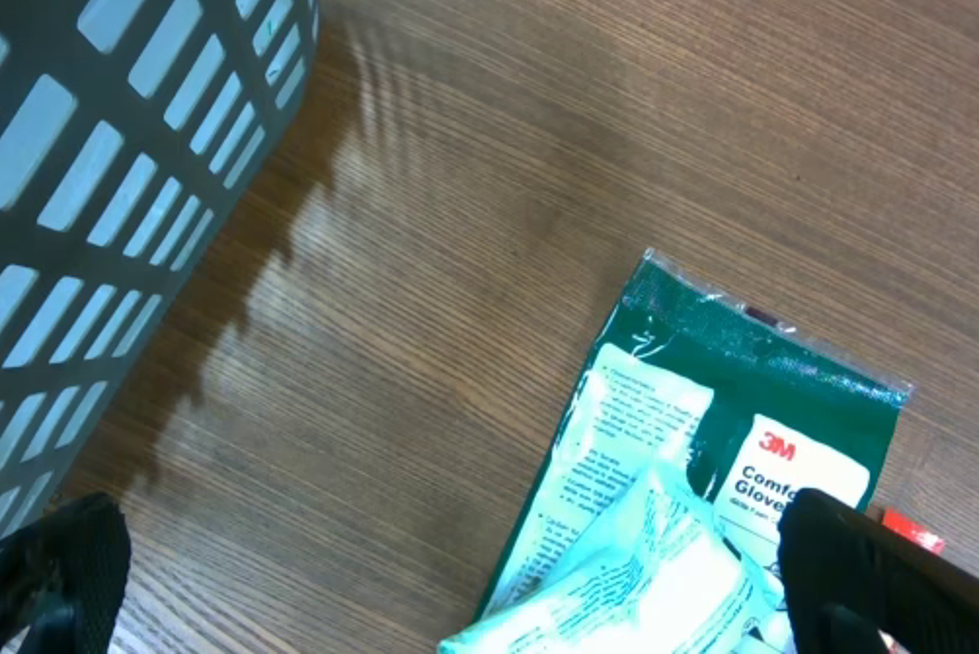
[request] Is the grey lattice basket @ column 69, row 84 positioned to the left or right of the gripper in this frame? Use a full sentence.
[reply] To line up with the grey lattice basket, the gripper must shift left.
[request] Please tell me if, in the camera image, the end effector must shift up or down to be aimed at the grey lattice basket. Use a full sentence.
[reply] In this camera frame, the fingers aim at the grey lattice basket once they move up.
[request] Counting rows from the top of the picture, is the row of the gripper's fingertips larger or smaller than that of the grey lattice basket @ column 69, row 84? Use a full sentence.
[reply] The row number is larger for the gripper's fingertips.
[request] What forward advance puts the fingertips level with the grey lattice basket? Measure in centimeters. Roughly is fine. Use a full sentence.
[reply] Along where the gripper points, the separation between its tips and the grey lattice basket is 6 centimeters.
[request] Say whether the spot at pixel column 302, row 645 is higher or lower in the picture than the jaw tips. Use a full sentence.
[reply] In the picture, the spot at pixel column 302, row 645 appears lower than the jaw tips.
